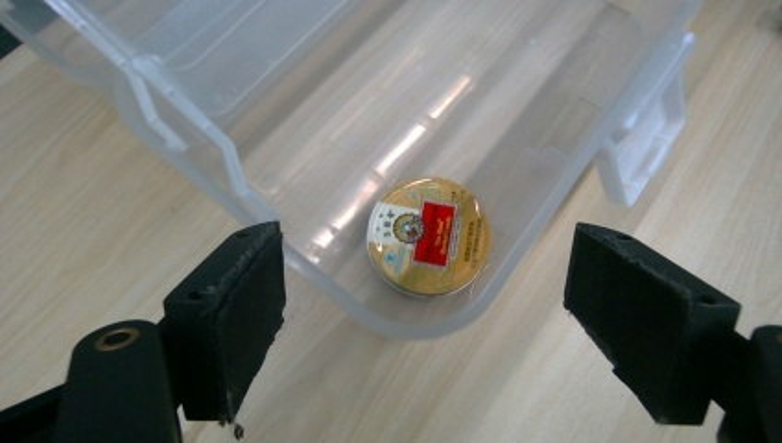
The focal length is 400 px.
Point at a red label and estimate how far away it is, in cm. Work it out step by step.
Pixel: (428, 237)
Opposite edges: (429, 263), (441, 203)
Span in the image = √((441 − 429)² + (263 − 203)²) = 61 px
True span ≈ 3.6 cm
Depth = focal length × true span ÷ span in the image = 400 × 3.6 ÷ 61 = 23.6 cm
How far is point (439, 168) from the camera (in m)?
0.269
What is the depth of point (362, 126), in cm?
28.1
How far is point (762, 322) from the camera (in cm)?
23.2
